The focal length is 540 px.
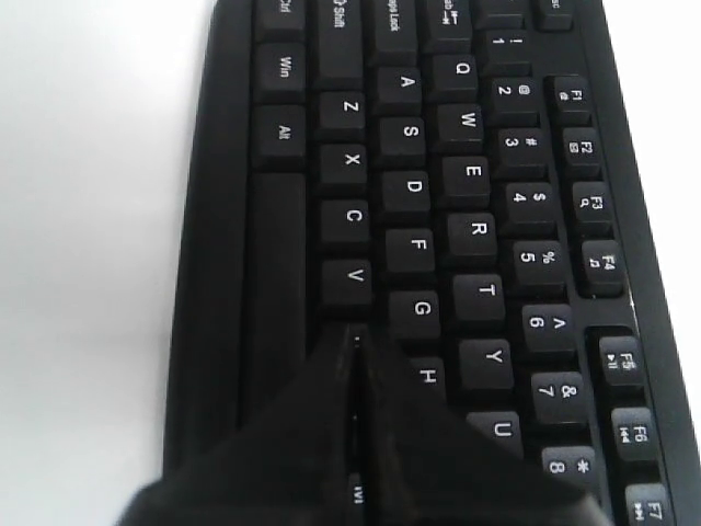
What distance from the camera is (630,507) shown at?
13.9 cm

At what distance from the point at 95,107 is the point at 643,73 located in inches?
8.02

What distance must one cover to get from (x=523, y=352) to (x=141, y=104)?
0.490 ft

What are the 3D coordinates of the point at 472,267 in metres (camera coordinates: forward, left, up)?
(0.161, -0.037, -0.008)

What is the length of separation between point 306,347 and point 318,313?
0.010 m

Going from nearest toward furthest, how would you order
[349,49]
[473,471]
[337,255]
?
[473,471]
[337,255]
[349,49]

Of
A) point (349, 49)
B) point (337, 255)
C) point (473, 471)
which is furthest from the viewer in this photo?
point (349, 49)

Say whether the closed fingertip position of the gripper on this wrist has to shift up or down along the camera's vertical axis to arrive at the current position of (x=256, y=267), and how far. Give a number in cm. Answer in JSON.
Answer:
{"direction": "up", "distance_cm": 2.6}

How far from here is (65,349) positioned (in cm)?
16.3

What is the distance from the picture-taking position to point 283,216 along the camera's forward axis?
6.38 inches

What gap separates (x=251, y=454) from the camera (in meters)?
0.065

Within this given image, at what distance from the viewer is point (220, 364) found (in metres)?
0.150

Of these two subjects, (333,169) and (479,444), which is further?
(333,169)

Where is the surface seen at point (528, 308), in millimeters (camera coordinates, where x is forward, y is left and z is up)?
(154, -51, -19)

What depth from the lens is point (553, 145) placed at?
174 mm

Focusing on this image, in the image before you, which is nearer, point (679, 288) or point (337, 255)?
point (337, 255)

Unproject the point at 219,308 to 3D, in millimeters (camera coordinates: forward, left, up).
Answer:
(155, 37, -20)

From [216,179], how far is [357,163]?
0.044m

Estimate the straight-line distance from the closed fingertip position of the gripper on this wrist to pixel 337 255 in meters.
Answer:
0.050

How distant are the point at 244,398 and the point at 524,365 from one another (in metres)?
0.078

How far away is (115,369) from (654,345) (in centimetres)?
15.7

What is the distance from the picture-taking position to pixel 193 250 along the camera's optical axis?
0.162 metres

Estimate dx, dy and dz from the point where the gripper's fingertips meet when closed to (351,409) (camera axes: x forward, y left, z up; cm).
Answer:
(-2.8, 0.1, 0.5)

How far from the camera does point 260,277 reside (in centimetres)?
15.7

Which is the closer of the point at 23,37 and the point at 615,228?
the point at 615,228

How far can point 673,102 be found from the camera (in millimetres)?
208

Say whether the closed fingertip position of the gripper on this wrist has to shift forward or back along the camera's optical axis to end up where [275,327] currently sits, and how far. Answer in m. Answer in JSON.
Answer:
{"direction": "forward", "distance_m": 0.032}
